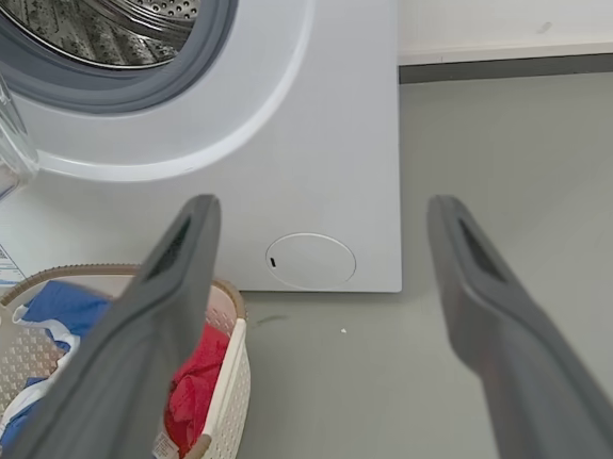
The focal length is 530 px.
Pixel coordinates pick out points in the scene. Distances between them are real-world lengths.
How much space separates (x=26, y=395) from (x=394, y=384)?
40.7 cm

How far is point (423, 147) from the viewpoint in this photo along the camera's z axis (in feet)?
3.129

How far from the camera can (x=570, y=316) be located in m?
0.670

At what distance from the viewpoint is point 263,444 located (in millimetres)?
611

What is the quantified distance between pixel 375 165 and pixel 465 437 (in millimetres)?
311

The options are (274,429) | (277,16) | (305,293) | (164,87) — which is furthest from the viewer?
(305,293)

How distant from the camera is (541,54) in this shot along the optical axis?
3.337 ft

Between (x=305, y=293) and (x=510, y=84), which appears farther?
(x=510, y=84)

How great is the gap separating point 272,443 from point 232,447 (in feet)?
0.260

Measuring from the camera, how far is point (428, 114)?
3.366 feet

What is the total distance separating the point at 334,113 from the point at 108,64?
0.277m

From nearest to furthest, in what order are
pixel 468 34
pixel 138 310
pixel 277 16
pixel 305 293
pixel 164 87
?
pixel 138 310, pixel 277 16, pixel 164 87, pixel 305 293, pixel 468 34

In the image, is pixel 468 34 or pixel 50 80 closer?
pixel 50 80

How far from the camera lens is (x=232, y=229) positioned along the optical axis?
0.635 meters

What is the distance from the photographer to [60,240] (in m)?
0.692

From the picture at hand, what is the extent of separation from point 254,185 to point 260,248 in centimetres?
10.4

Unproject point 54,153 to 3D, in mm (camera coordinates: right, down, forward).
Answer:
(-289, -88, 599)

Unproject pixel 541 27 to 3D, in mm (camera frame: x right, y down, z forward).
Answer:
(459, -398, 990)

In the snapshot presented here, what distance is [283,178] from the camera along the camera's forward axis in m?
0.569

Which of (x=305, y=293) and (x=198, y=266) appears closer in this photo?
(x=198, y=266)

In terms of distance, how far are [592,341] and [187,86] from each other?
55.7cm

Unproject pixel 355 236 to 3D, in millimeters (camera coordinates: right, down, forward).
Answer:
(57, 7, 624)

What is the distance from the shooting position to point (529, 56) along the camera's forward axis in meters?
1.023
